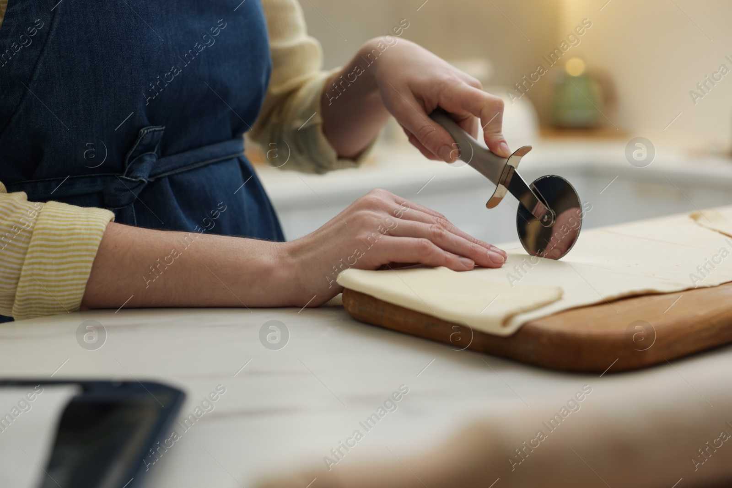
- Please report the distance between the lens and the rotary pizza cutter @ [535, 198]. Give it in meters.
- 0.848 m
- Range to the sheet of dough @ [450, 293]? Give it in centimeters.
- 74.5 cm
